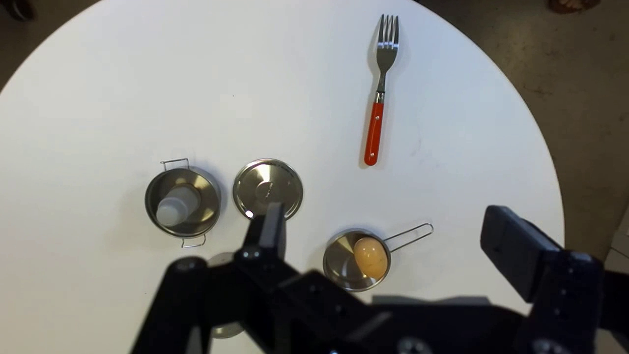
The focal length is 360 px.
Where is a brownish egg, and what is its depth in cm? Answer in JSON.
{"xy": [371, 258], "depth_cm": 49.8}
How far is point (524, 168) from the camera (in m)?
0.514
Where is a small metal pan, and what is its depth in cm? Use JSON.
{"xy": [339, 260], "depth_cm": 52.6}
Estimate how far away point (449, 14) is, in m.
1.169
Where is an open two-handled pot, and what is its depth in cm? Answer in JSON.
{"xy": [204, 184], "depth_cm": 49.0}
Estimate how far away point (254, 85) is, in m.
0.475
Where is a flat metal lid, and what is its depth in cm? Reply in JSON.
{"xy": [268, 177], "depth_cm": 50.5}
